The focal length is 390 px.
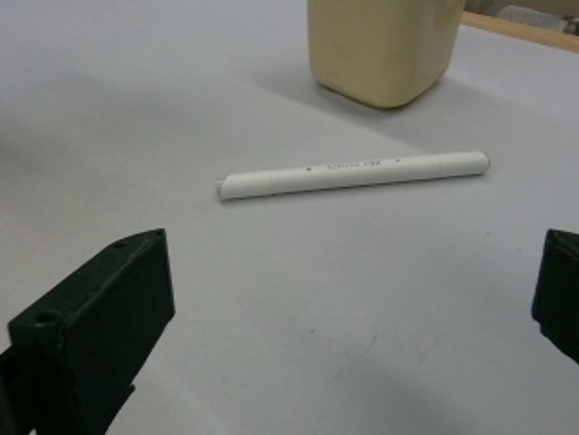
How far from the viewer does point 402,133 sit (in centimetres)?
24.0

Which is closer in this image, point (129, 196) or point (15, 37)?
point (129, 196)

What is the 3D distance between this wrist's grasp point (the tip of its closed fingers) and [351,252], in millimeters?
68

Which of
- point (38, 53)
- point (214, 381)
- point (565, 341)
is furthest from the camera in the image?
point (38, 53)

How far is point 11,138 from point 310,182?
0.647 feet

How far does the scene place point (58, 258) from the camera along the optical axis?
7.38 inches

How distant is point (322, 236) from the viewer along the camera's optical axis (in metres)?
0.19

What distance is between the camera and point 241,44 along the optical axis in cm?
34.5

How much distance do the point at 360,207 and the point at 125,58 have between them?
0.835 feet

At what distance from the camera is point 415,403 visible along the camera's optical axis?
0.13 m

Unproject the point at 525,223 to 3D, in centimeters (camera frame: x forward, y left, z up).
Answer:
(18.3, -11.5, -0.3)

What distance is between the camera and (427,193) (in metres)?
0.20

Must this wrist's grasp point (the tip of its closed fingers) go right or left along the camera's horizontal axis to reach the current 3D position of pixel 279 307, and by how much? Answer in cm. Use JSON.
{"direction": "left", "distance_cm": 2.0}

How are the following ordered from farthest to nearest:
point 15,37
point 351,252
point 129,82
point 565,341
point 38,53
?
point 15,37 > point 38,53 > point 129,82 > point 351,252 > point 565,341

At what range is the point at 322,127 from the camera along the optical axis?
0.25m

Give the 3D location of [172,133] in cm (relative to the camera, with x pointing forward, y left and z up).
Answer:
(25.4, 7.3, 5.3)

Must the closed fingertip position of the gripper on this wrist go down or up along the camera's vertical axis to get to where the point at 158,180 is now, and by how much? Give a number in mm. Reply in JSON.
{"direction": "up", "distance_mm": 27}

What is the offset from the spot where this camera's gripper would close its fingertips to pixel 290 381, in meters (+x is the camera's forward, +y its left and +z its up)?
(0.028, 0.016, -0.052)

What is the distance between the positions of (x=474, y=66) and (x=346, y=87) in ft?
0.39

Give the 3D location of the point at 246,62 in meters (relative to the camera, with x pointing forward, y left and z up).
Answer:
(0.320, 0.034, 0.125)

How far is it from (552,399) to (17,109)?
349 millimetres

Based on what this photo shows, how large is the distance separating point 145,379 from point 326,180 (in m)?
0.12

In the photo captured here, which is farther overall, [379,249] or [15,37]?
[15,37]

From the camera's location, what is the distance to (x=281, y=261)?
177 mm

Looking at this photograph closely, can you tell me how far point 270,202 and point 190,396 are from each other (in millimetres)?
99

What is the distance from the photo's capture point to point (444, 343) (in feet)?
0.48
